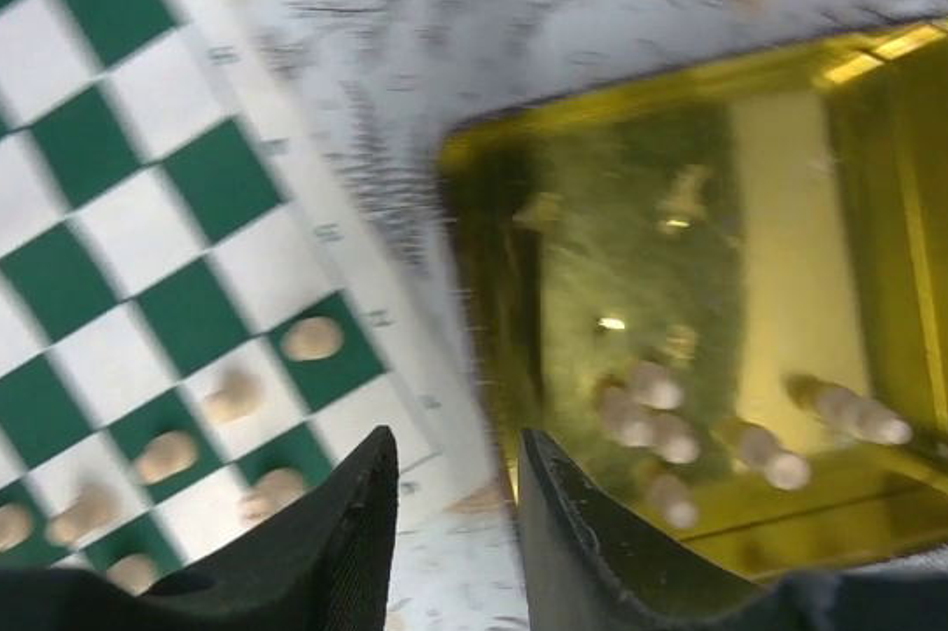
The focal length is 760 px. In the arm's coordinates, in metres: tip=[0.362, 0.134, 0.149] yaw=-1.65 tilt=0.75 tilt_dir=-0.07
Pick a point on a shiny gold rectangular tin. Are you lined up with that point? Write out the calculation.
Shiny gold rectangular tin: at (726, 219)
Spot straight below the gripper: (467, 356)
Error right in the picture ≈ 0.097 m
Error up in the picture ≈ 0.052 m
Picture right, in the arm's axes = (cos(yaw), sin(yaw)) = (cos(-1.65), sin(-1.65)) = (-0.079, -0.997)
Picture up, in the arm's axes = (-sin(yaw), cos(yaw)) = (0.997, -0.079)
Move = error right · picture right + error up · picture up = 0.097 · (-0.079, -0.997) + 0.052 · (0.997, -0.079) = (0.044, -0.101) m
Target = tip + move = (0.362, 0.134) + (0.044, -0.101) = (0.406, 0.033) m
Length of the move = √(0.044² + (-0.101)²) = 0.110 m
Lined up (within 0.02 m)? 0.110 ≥ 0.02, so no
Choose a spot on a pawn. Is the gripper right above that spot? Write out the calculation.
Pawn: at (6, 525)
Spot straight below the gripper: (467, 356)
Error right in the picture ≈ -0.180 m
Error up in the picture ≈ -0.063 m
Picture right, in the arm's axes = (cos(yaw), sin(yaw)) = (cos(-1.65), sin(-1.65)) = (-0.079, -0.997)
Picture up, in the arm's axes = (-sin(yaw), cos(yaw)) = (0.997, -0.079)
Move = error right · picture right + error up · picture up = -0.180 · (-0.079, -0.997) + (-0.063) · (0.997, -0.079) = (-0.049, 0.184) m
Target = tip + move = (0.362, 0.134) + (-0.049, 0.184) = (0.313, 0.318) m
Length of the move = √((-0.049)² + 0.184²) = 0.190 m
Lined up (within 0.02 m)? 0.190 ≥ 0.02, so no
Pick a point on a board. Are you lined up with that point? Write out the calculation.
Board: at (41, 231)
Spot straight below the gripper: (467, 356)
Error right in the picture ≈ -0.159 m
Error up in the picture ≈ 0.050 m
Picture right, in the arm's axes = (cos(yaw), sin(yaw)) = (cos(-1.65), sin(-1.65)) = (-0.079, -0.997)
Picture up, in the arm's axes = (-sin(yaw), cos(yaw)) = (0.997, -0.079)
Move = error right · picture right + error up · picture up = -0.159 · (-0.079, -0.997) + 0.050 · (0.997, -0.079) = (0.062, 0.155) m
Target = tip + move = (0.362, 0.134) + (0.062, 0.155) = (0.424, 0.289) m
Length of the move = √(0.062² + 0.155²) = 0.167 m
Lined up (within 0.02 m)? 0.167 ≥ 0.02, so no
